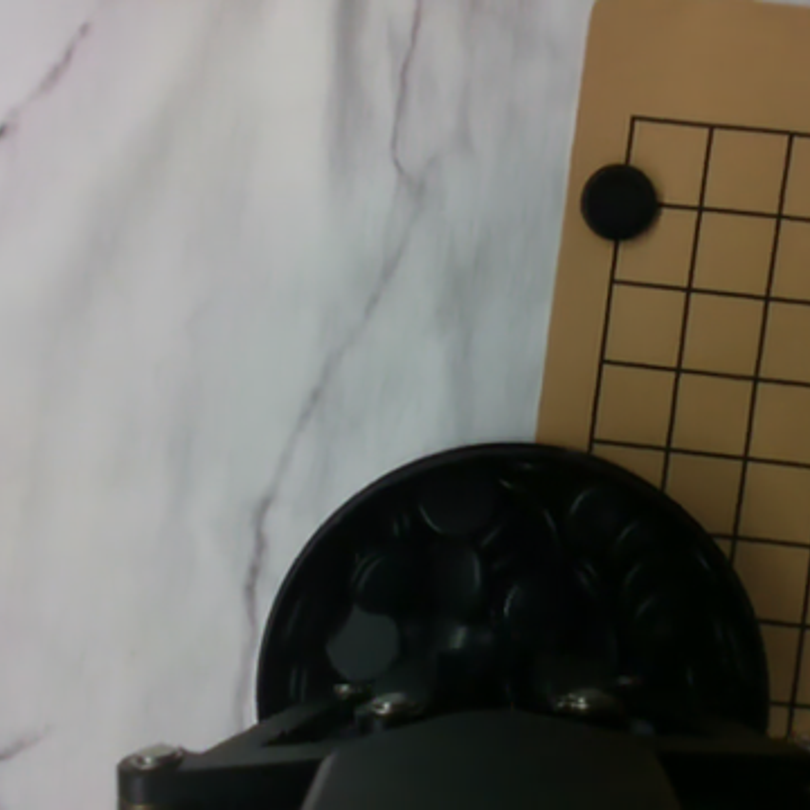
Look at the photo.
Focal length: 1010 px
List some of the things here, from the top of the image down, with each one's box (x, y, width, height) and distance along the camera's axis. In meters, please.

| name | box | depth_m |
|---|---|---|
| black go stone | [580, 164, 82, 77] | 0.291 |
| black round bowl | [256, 443, 514, 288] | 0.259 |

